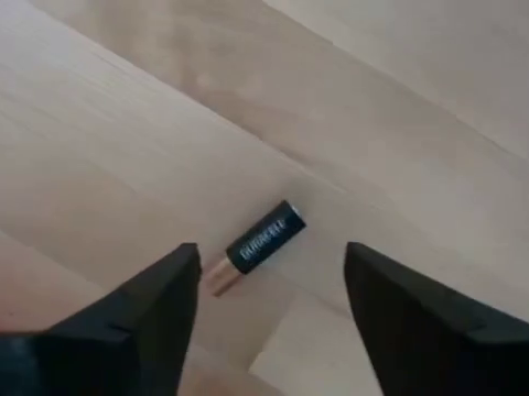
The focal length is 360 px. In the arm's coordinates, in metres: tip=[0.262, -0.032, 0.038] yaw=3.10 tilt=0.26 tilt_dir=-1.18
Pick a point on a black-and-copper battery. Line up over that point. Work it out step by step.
Black-and-copper battery: pixel (280, 224)
Going straight down, the gripper lands at: (279, 231)
Error right in the image ≈ 0.000 m
Error up in the image ≈ 0.003 m
Image right, in the arm's axes = (cos(yaw), sin(yaw)) = (cos(3.10), sin(3.10)) = (-0.999, 0.042)
Image up, in the arm's axes = (-sin(yaw), cos(yaw)) = (-0.042, -0.999)
Move = error right * image right + error up * image up = 0.000 * (-0.999, 0.042) + 0.003 * (-0.042, -0.999) = (0.000, -0.003) m
New position = tip + move = (0.262, -0.032) + (0.000, -0.003) = (0.262, -0.035) m
Length of the move = sqrt(0.000^2 + (-0.003)^2) = 0.003 m
Lined up before the move (within 0.02 m)? 0.003 < 0.02, so yes
